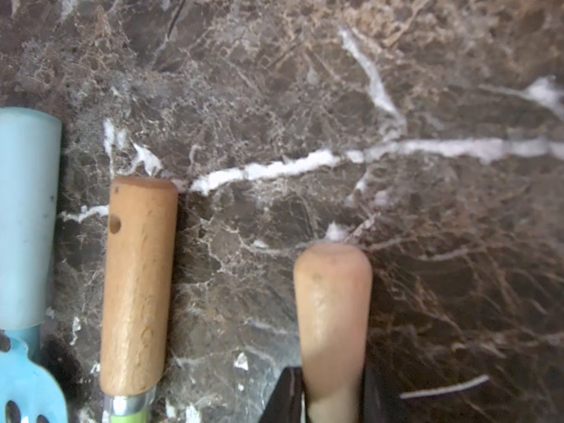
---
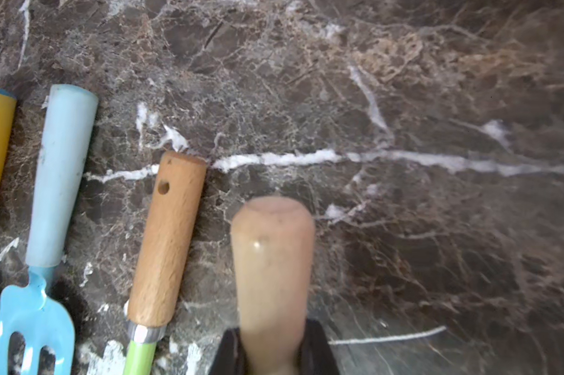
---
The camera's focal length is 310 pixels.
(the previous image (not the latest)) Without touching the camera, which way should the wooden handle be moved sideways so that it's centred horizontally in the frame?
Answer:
right
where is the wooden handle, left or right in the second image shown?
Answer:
left
